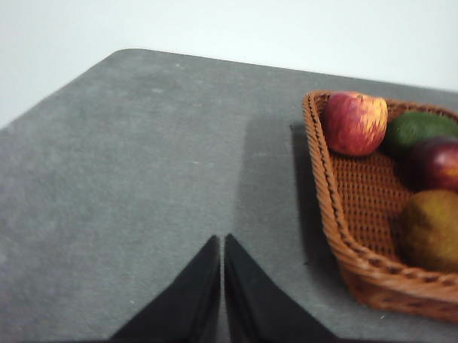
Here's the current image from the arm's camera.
> Which direction of camera yaw, left or right, would bring the red-yellow apple at (x=355, y=115) closer to the middle of the image?
right
> Does the shallow woven brown wicker basket at (x=361, y=195) come before or after the image centre in a right-to-left scan?
before
> Should a rope on the red-yellow apple at (x=355, y=115) be pulled rightwards to centre it in the frame?
no
